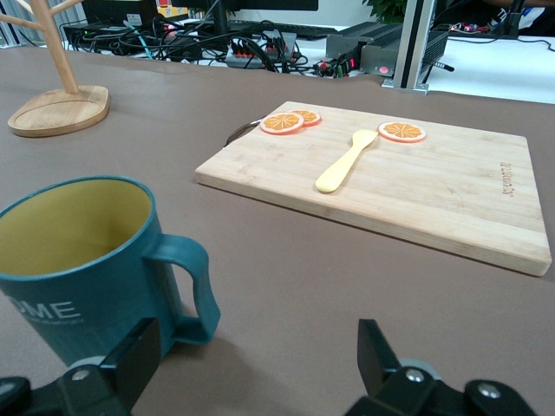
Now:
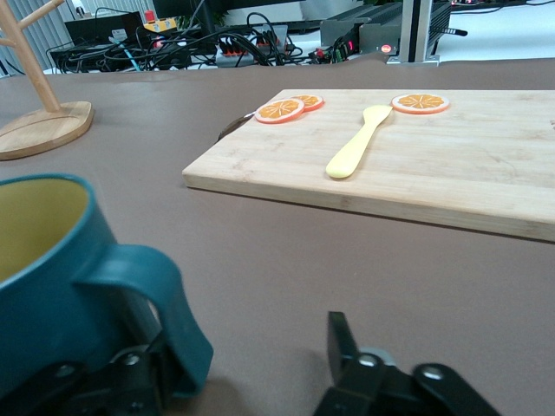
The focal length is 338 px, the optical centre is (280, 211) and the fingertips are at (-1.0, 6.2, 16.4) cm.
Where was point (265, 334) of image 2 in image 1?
[256, 307]
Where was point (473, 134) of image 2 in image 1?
[439, 166]
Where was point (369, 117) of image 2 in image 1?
[357, 140]
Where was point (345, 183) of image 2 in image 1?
[329, 196]
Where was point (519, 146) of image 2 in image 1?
[471, 182]
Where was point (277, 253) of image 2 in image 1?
[269, 247]
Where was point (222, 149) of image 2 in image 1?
[230, 153]
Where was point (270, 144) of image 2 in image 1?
[271, 153]
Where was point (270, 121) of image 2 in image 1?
[272, 132]
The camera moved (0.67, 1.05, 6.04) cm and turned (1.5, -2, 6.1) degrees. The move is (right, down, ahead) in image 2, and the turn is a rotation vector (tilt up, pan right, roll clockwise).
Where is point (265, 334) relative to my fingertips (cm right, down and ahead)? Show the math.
Same point in image 1: (256, 307)
Lens distortion: small
Corrected for the turn = (256, 307) rotated by (-1.5, 2, -6.1) degrees = (279, 318)
Shift in y = 318 − 334 = -16 px
Pixels from centre = 318 − 211 = 107 px
Depth = (focal length × move down − pixels from centre × move ahead) / shift = (338 × 1.05 − 107 × 6.04) / (-16) = (354.9 − 646.28) / (-16) = -291.38 / (-16) = 18.2 cm
Right of the camera = (x − centre x) × depth / focal length = (265 − 280) × 18.2 / 338 = -0.8 cm
Down from the camera = (y − centre y) × depth / focal length = (334 − 211) × 18.2 / 338 = 6.6 cm
Offset = (right, down, depth) − fingertips = (-0.8, 6.6, 18.2) − (-1.0, 6.2, 16.4) = (0.2, 0.4, 1.8) cm
Would the fingertips close on that exact spot? no
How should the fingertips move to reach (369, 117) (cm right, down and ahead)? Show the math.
Same point in image 1: (357, 140)
Lens distortion: small
Corrected for the turn = (357, 140) rotated by (-1.5, 2, -6.1) degrees = (361, 140)
Shift in y = 140 − 117 = 23 px
Pixels from centre = 140 − 211 = -71 px
Depth = (focal length × move down − pixels from centre × move ahead) / shift = (338 × 1.05 − (-71) × 6.04) / 23 = (354.9 − (-428.84)) / 23 = 783.74 / 23 = 34.1 cm
Right of the camera ≈ 9.1 cm
Down from the camera ≈ -9.6 cm
Offset = (right, down, depth) − fingertips = (9.1, -9.6, 34.1) − (-1.0, 6.2, 16.4) = (10.1, -15.8, 17.7) cm
Would the fingertips close on that exact spot? no
